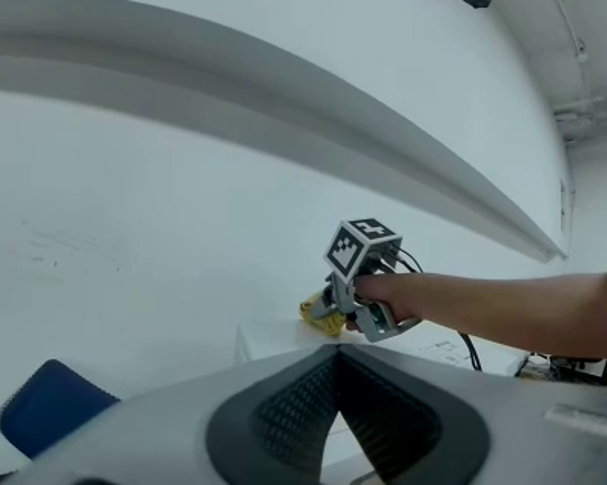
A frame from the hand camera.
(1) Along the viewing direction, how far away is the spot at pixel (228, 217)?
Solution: It's roughly 50.6 cm from the lens.
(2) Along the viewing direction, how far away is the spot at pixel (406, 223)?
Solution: It's roughly 73.7 cm from the lens.
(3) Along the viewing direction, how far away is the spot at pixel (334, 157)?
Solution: It's roughly 61.2 cm from the lens.
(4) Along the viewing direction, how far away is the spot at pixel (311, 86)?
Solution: It's roughly 47.5 cm from the lens.
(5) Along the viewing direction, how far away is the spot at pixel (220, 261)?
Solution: It's roughly 50.1 cm from the lens.
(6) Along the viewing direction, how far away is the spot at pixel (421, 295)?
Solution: It's roughly 25.6 cm from the lens.
